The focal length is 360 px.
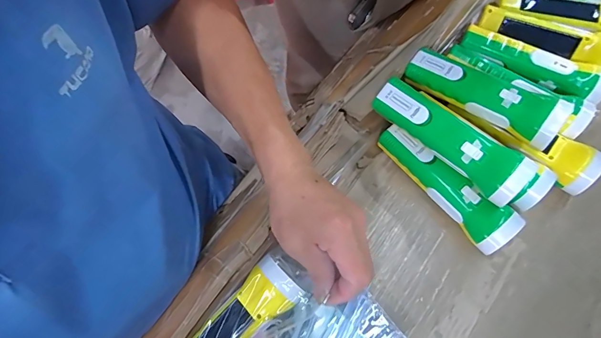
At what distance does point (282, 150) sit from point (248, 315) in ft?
0.503

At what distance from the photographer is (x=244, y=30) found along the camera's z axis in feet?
1.139

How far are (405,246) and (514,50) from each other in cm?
26.8

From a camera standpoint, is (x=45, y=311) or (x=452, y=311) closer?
(x=45, y=311)

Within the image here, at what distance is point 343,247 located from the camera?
284 millimetres

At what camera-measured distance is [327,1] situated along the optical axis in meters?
0.486

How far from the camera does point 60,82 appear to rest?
0.190 m

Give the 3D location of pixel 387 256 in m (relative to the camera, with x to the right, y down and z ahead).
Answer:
(0.095, 0.096, 0.397)

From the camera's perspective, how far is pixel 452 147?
0.360m

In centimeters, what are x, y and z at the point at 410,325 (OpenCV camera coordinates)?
(11.3, 16.1, 37.2)

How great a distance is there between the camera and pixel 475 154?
0.350 metres

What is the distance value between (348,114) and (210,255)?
224 mm

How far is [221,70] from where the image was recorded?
0.333m

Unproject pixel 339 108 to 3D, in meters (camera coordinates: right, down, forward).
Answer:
(0.046, -0.070, 0.420)

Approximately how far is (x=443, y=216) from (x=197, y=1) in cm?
33.6

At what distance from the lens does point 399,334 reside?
34.8 centimetres

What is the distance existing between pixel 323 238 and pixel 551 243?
284 millimetres

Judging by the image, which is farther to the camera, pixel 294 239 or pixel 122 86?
pixel 294 239

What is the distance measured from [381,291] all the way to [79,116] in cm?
31.9

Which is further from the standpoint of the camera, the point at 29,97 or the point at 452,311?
the point at 452,311

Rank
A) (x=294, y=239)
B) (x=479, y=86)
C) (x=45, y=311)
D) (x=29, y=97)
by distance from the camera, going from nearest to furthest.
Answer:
1. (x=29, y=97)
2. (x=45, y=311)
3. (x=294, y=239)
4. (x=479, y=86)

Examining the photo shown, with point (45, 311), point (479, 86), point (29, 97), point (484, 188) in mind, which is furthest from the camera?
point (479, 86)

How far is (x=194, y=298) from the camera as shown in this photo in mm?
357
